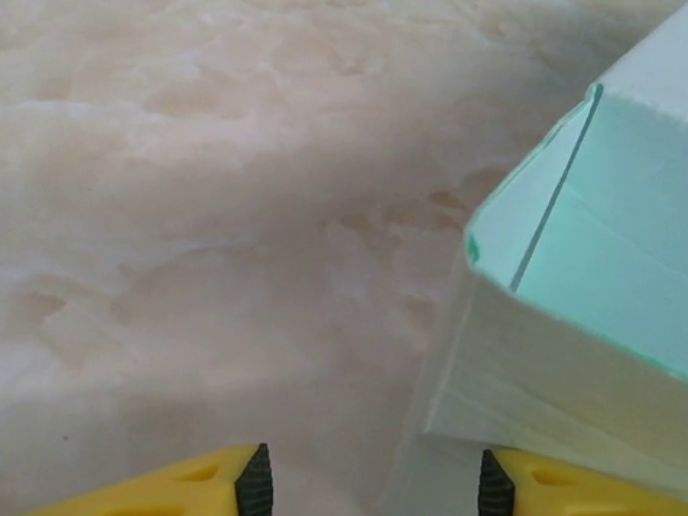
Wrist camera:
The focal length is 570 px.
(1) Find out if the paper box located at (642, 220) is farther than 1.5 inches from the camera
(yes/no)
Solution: yes
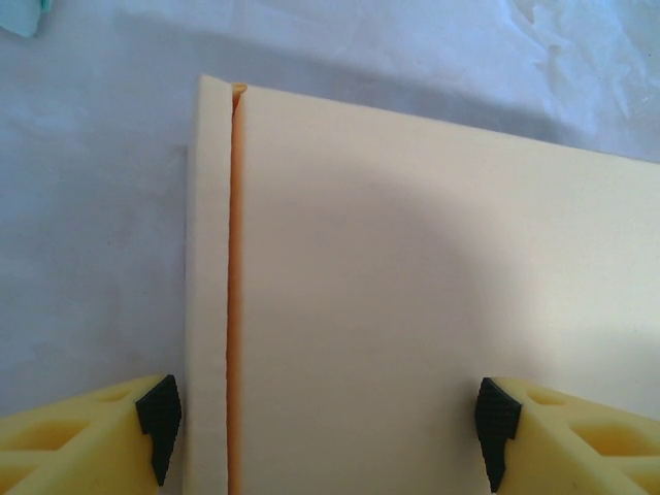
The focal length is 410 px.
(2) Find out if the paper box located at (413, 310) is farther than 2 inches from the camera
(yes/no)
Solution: yes
